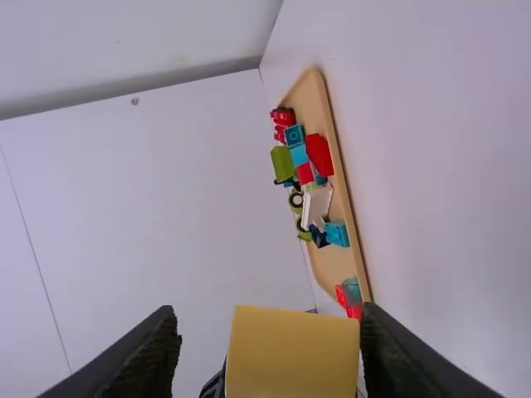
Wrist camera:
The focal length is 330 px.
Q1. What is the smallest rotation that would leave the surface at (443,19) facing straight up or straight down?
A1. Around 0 degrees

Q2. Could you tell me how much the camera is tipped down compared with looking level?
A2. Around 8 degrees

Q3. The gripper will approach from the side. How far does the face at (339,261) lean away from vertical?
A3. Around 89 degrees

